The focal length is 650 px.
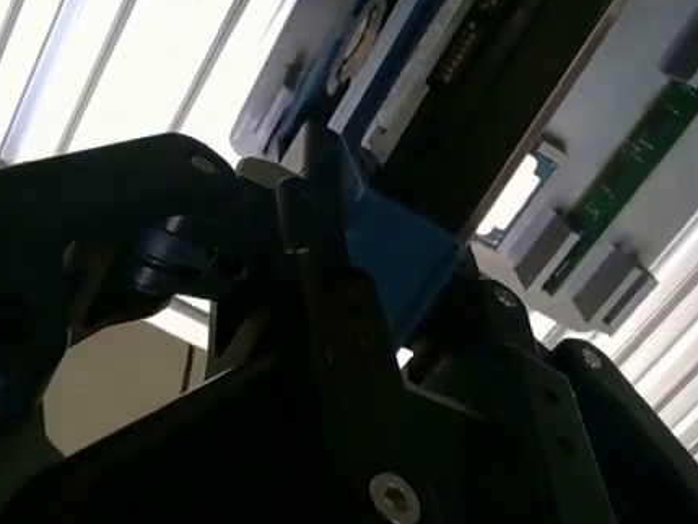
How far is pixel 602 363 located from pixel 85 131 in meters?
0.248

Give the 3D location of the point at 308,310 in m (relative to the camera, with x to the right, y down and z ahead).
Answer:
(-0.005, 0.006, 0.084)

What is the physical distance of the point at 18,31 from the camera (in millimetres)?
264

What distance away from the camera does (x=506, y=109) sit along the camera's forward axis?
0.118m

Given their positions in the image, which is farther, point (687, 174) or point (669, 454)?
point (687, 174)

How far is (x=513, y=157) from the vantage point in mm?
121

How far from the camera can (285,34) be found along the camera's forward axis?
0.867 feet

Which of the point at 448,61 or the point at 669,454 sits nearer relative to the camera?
the point at 669,454

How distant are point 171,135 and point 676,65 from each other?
238 mm

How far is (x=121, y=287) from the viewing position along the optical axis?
0.100m

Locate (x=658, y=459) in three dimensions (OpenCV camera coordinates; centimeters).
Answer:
(4.5, 2.9, 9.6)

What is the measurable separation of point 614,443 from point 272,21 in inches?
8.65

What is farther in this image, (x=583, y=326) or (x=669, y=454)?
(x=583, y=326)

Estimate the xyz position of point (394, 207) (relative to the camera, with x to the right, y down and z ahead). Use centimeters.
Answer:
(0.9, -1.0, 12.0)

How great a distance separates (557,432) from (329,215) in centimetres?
5.1

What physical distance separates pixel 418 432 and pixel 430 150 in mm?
62

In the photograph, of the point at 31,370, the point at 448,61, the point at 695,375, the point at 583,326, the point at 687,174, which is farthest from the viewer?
the point at 695,375

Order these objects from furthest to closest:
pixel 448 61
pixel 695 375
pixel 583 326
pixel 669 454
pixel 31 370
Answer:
pixel 695 375 → pixel 583 326 → pixel 448 61 → pixel 669 454 → pixel 31 370

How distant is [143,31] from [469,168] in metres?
0.198

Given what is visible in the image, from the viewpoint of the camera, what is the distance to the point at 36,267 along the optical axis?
0.253 ft

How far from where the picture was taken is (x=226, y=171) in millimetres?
112

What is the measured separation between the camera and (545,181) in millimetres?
281

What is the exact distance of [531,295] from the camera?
0.315 metres
